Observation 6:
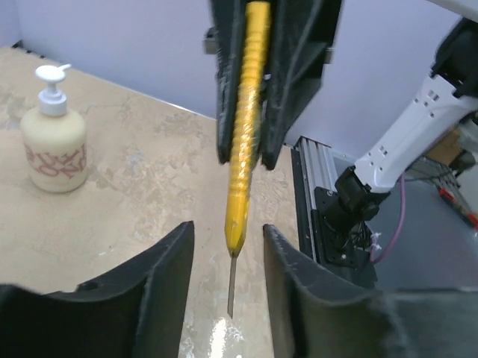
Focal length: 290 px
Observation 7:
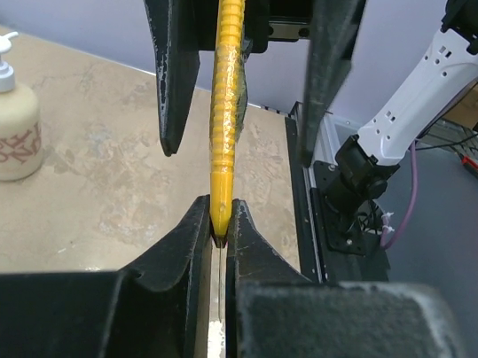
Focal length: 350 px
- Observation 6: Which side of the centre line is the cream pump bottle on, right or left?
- left
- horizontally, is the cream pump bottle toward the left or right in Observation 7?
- left
